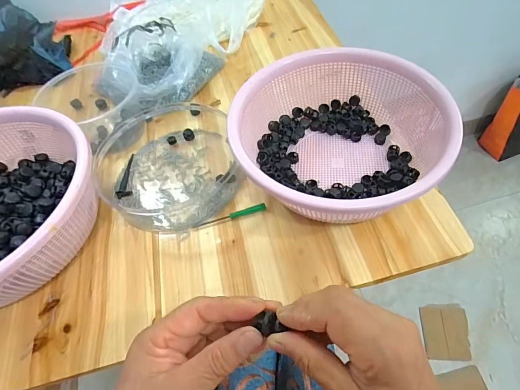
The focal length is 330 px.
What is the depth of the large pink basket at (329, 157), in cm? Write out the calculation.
Edges: (226, 133), (463, 133)
Physical span across the line of sight ≈ 32.4 cm
Span in pixels = 463 - 226 = 237 px
Depth = focal length · physical span / span in pixels = 330 · 32.4 / 237 = 45.1 cm
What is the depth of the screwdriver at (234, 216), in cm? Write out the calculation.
Edges: (196, 226), (266, 206)
Physical span across the line of sight ≈ 9.7 cm
Span in pixels = √((266 - 196)² + (226 - 206)²) = 73 px
Depth = focal length · physical span / span in pixels = 330 · 9.7 / 73 = 43.8 cm
